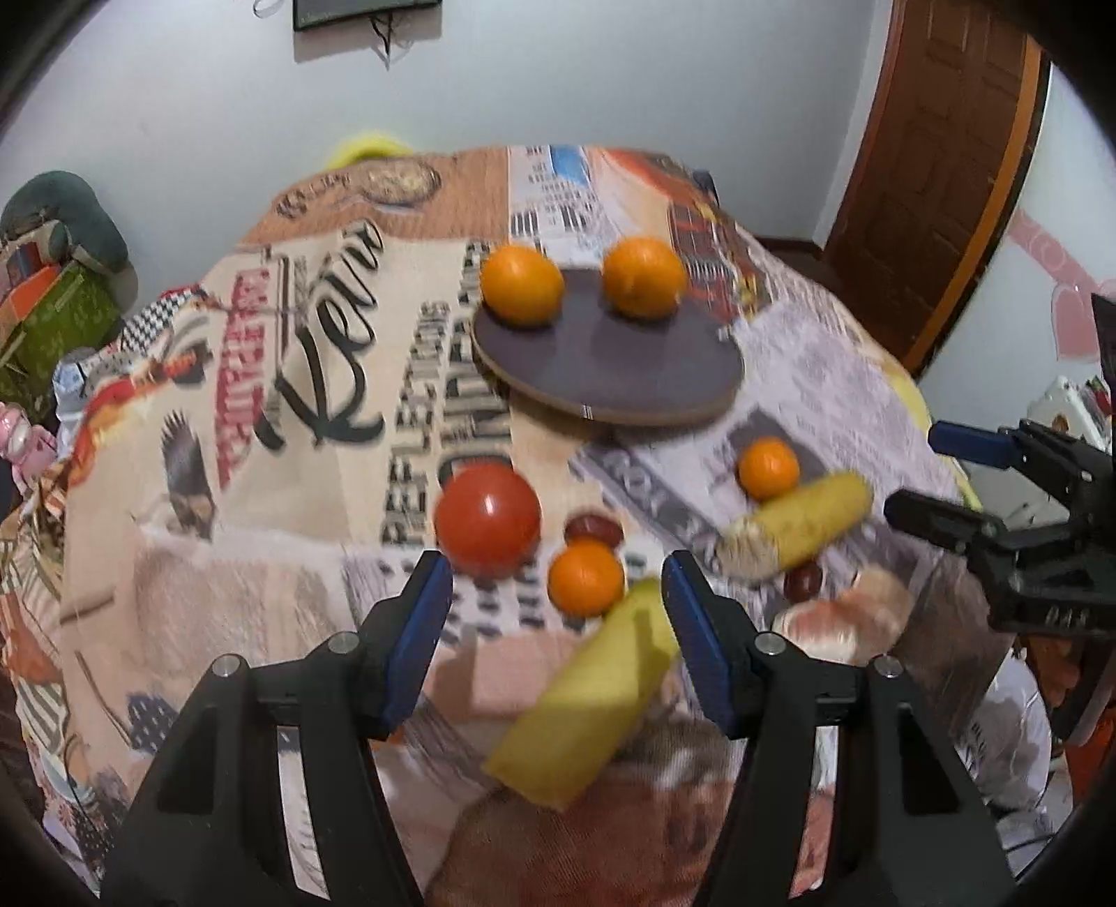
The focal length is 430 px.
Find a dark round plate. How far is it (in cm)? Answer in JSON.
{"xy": [614, 363], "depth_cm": 28.9}
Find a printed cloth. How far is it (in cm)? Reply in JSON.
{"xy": [293, 531], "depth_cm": 18.8}
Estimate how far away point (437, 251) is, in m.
0.383
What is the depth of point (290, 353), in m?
0.239
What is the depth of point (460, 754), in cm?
13.6
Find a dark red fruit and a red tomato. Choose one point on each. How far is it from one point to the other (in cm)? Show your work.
Dark red fruit: at (593, 529), depth ≈ 19.8 cm
Red tomato: at (487, 518), depth ≈ 17.4 cm
Offset across the image ≈ 4.7 cm
Depth offset = 19.8 - 17.4 = 2.4 cm
Straight-line distance = √(offset across the image² + depth offset²) = √(4.7² + 2.4²) = 5.3 cm
